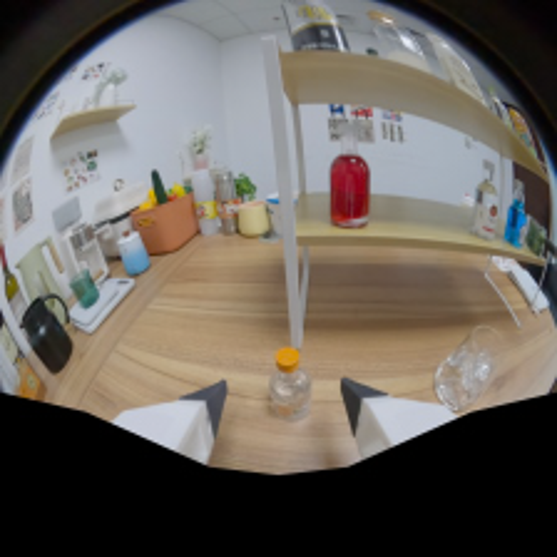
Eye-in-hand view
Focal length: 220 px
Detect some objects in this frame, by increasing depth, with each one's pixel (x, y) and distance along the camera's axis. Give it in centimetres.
1. clear bottle with orange cap: [289, 389]; 16.2 cm
2. red liquid bottle: [349, 172]; 16.4 cm
3. orange storage basket: [167, 227]; 55.1 cm
4. cream ceramic canister: [252, 215]; 59.0 cm

